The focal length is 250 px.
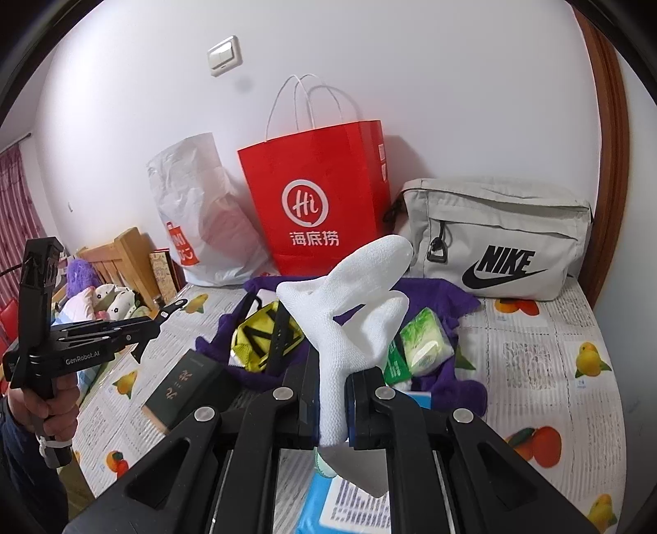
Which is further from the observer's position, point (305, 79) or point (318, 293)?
point (305, 79)

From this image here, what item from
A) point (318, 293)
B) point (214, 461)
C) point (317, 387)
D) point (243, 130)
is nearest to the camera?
point (214, 461)

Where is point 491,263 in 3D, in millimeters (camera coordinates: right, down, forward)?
(232, -24, 320)

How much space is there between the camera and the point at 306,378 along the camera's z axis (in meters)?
0.09

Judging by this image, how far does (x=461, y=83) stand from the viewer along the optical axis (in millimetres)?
298

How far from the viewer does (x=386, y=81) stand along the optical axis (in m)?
0.34

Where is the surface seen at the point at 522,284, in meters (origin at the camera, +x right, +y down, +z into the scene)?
(0.293, 0.009, 0.314)

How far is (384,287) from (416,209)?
0.27m

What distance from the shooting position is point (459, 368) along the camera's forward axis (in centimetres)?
27.9

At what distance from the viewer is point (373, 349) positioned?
111 mm

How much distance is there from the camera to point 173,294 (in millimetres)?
853

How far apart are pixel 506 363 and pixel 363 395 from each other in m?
0.29

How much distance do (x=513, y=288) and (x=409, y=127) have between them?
328mm

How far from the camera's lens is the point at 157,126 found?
0.52 metres

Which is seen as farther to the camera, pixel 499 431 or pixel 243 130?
pixel 243 130

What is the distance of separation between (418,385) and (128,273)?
1.27 metres

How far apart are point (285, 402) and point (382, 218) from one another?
378 millimetres

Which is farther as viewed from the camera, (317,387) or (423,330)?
(423,330)

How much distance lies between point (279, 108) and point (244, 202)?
24.8 cm

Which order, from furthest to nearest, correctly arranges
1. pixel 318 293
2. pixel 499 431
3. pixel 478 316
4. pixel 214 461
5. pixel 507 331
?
pixel 478 316 → pixel 507 331 → pixel 499 431 → pixel 318 293 → pixel 214 461

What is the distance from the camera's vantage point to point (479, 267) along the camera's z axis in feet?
1.08

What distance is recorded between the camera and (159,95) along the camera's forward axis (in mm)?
452

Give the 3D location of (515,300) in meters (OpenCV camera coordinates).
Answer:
(0.301, 0.036, 0.341)
